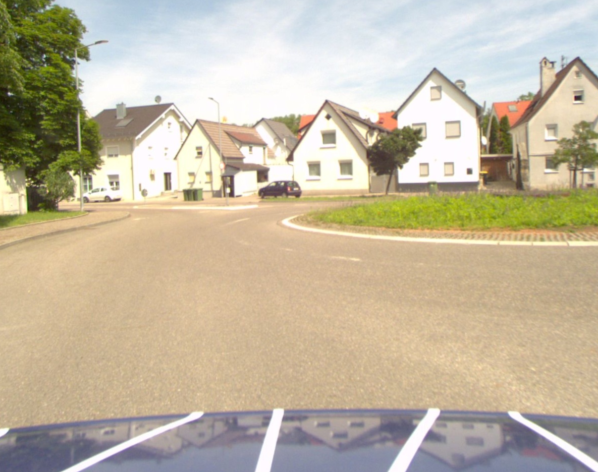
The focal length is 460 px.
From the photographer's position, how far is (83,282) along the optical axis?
25.6ft

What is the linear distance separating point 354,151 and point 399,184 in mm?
4365

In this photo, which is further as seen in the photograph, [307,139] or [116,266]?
[307,139]

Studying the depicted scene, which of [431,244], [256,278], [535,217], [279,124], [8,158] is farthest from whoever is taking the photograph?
[279,124]

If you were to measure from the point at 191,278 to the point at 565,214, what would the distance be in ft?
24.9

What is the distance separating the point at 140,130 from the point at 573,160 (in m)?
35.3

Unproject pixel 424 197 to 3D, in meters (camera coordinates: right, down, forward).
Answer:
(3.88, -1.23, 14.54)

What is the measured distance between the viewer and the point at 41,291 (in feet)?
24.1

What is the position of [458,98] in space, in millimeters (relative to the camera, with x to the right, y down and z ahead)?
(11508, -9972, 32752)

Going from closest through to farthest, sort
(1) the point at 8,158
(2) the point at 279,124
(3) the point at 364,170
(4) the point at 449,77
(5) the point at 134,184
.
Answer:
1. (1) the point at 8,158
2. (4) the point at 449,77
3. (3) the point at 364,170
4. (5) the point at 134,184
5. (2) the point at 279,124

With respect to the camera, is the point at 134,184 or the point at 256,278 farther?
the point at 134,184

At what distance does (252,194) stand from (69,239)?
1072 inches

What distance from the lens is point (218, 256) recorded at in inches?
375

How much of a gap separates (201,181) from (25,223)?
974 inches

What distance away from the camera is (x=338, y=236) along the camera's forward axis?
10.4 meters

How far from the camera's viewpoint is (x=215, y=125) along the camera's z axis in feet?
138

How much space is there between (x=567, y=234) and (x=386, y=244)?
133 inches

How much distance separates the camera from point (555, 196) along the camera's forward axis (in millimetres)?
13129

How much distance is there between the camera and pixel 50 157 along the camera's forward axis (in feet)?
71.4

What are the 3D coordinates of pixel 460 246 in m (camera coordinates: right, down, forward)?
(2.88, 0.15, 8.42)

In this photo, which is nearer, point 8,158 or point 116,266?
point 116,266

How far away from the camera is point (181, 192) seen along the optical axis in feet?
138

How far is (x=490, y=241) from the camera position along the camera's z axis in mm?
8674
